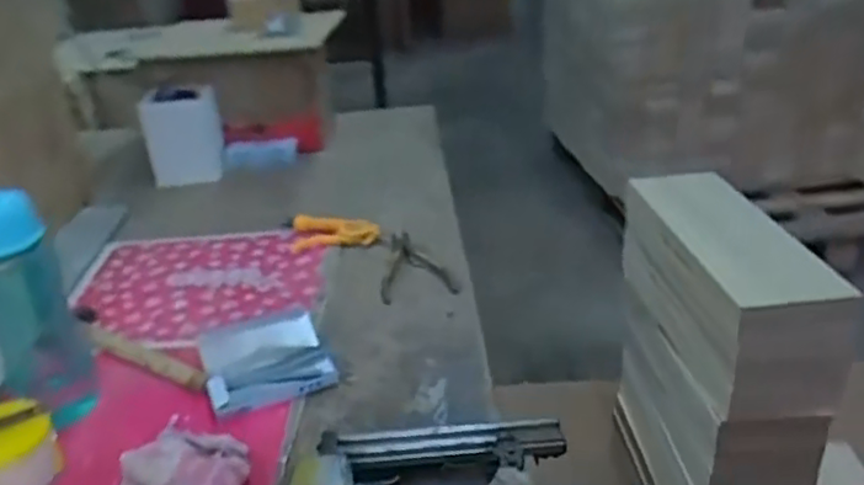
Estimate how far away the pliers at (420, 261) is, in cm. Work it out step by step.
Opposite edges: (379, 291), (459, 291)
Real size across the view: about 10.3 cm
Size in pixels = 459 - 379 = 80 px
Focal length: about 740 px
Depth = focal length * real size / size in pixels = 740 * 10.3 / 80 = 95.3 cm
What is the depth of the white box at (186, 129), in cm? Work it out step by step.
Opposite edges: (180, 85), (180, 186)
Real size across the view: about 17.5 cm
Size in pixels = 186 - 85 = 101 px
Depth = focal length * real size / size in pixels = 740 * 17.5 / 101 = 128.2 cm
